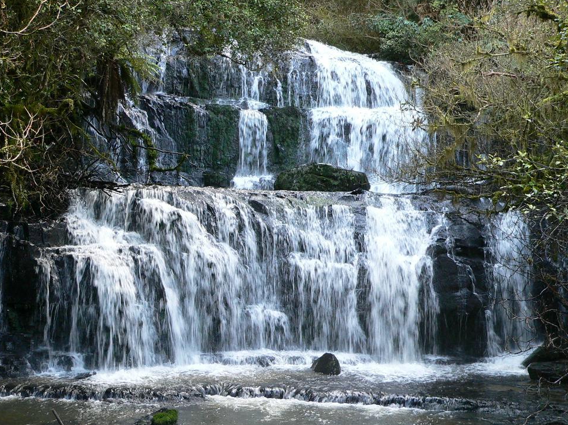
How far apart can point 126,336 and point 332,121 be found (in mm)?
10895

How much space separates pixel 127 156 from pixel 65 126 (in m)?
4.24

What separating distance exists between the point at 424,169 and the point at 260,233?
13.4 ft

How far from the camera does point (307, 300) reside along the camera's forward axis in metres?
14.1

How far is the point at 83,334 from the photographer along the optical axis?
39.4 ft

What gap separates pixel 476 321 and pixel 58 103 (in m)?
9.60

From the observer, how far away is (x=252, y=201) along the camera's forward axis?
14650 millimetres

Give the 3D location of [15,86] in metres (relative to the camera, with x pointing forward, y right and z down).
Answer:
(11.77, -4.69, -2.20)

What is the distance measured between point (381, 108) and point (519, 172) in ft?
43.7

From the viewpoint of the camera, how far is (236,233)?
14.2 m

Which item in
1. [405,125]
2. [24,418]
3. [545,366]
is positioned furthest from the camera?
[405,125]

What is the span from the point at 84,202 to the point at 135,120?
5528 mm

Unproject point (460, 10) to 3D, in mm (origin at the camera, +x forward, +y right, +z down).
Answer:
(25180, 6613, -7571)

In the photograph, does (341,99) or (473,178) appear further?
(341,99)

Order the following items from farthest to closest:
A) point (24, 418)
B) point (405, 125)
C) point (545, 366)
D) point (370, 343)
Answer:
point (405, 125) → point (370, 343) → point (545, 366) → point (24, 418)

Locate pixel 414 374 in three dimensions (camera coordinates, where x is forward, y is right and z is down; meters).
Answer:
(12.45, 2.41, 2.99)

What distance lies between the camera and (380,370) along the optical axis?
12.6 metres

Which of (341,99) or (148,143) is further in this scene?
(341,99)

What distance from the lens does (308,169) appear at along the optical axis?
17625 millimetres

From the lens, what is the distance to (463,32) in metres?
24.2

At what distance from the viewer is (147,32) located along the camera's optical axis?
48.8ft

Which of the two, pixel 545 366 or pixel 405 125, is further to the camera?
pixel 405 125

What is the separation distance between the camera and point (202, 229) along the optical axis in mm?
13894
